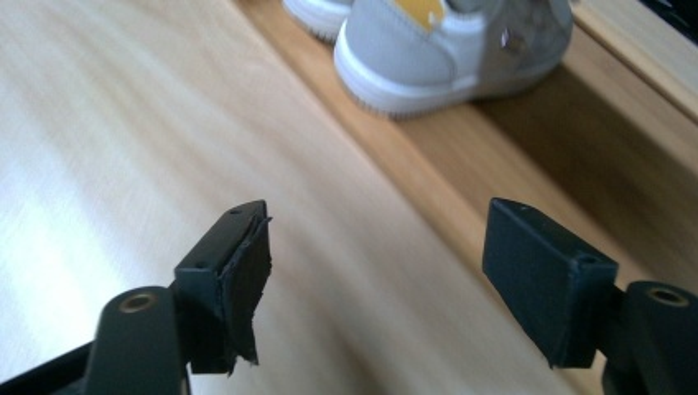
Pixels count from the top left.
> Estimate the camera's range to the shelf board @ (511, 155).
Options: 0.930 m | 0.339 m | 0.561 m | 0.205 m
0.205 m
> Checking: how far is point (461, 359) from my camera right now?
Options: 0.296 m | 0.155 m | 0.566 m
0.155 m
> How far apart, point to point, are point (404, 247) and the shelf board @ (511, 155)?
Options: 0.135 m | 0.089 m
0.089 m
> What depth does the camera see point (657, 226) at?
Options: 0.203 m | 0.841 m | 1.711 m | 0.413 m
0.203 m
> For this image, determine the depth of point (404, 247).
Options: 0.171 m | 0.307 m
0.171 m
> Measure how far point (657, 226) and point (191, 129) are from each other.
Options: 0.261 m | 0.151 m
0.261 m
